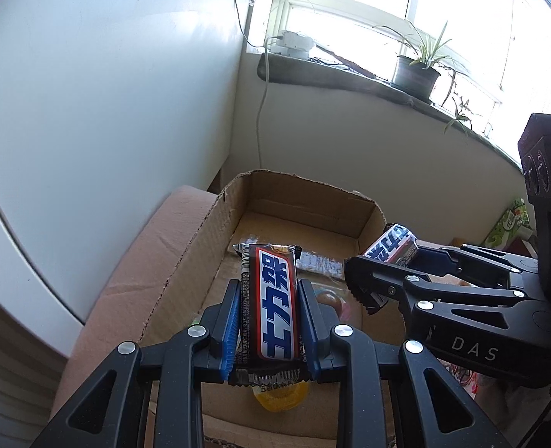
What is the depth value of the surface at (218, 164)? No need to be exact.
58 centimeters
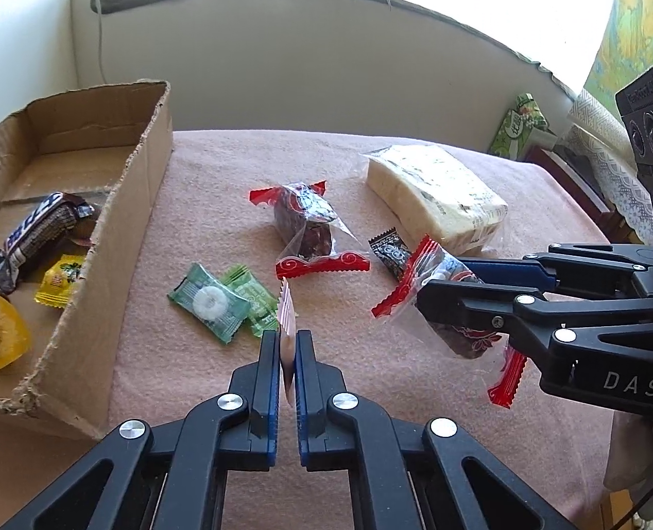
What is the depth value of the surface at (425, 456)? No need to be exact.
6 centimeters
